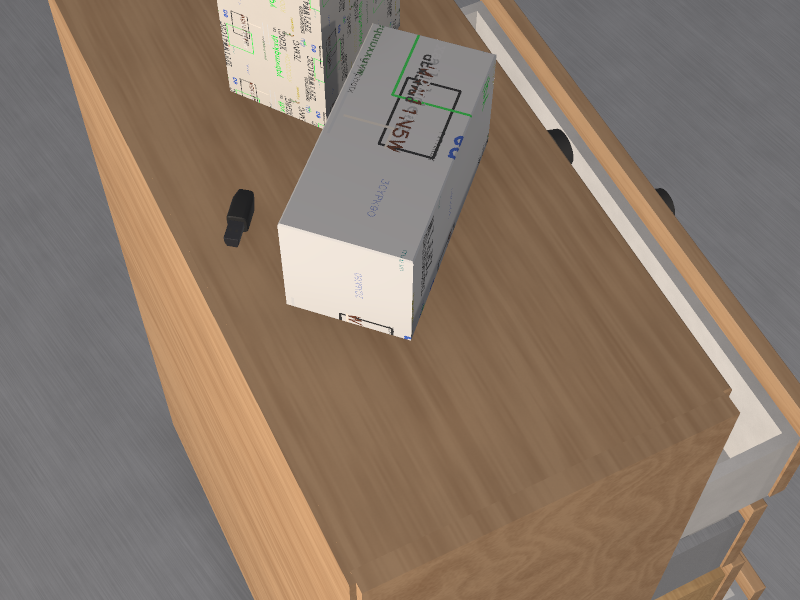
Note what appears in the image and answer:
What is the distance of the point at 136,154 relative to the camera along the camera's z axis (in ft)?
2.47

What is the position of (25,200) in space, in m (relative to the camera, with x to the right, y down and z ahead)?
(-0.412, -0.109, 1.493)

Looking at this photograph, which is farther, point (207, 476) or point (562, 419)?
point (207, 476)

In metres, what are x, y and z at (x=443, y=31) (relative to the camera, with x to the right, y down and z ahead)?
(0.026, -0.159, 0.804)

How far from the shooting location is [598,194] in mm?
950

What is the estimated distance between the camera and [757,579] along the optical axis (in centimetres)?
114.4

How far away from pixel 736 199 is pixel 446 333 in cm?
88.8

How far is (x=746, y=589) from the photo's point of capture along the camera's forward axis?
1150mm

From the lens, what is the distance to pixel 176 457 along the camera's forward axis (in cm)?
132.9

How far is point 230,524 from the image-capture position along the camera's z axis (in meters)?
1.16

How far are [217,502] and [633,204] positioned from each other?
19.27 inches

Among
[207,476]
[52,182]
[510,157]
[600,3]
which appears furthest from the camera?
[600,3]

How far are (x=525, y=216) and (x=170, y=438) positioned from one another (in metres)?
0.70

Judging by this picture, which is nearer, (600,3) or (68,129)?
(68,129)

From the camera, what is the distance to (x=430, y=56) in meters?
0.70

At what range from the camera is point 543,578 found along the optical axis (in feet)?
2.42

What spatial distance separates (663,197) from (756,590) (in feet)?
1.25
